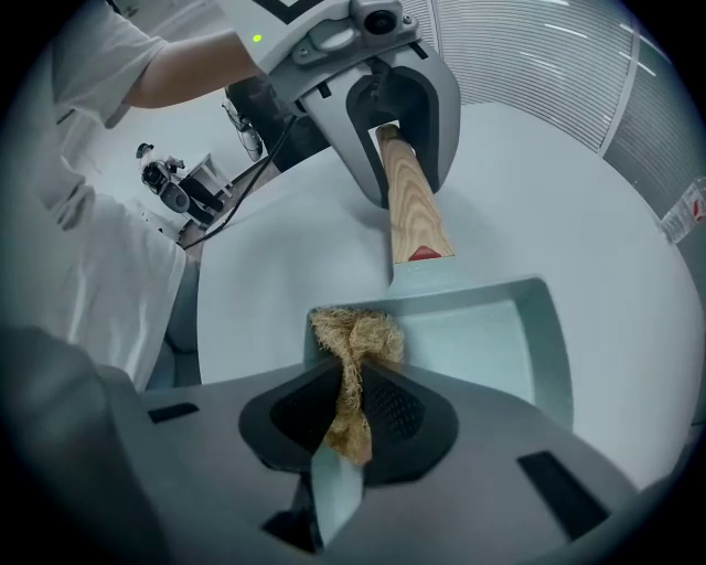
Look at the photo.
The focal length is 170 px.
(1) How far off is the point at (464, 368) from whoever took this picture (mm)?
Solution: 95
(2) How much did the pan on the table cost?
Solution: Can't tell from the photo
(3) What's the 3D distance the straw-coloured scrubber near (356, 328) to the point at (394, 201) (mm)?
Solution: 92
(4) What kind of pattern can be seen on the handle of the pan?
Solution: Wood grain
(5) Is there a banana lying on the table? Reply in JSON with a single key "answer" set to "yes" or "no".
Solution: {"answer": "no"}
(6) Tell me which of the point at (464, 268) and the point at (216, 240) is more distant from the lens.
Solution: point at (216, 240)
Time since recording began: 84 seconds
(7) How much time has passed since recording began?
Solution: 84 seconds have passed since recording began.
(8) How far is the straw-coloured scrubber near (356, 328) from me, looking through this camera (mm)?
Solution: 113
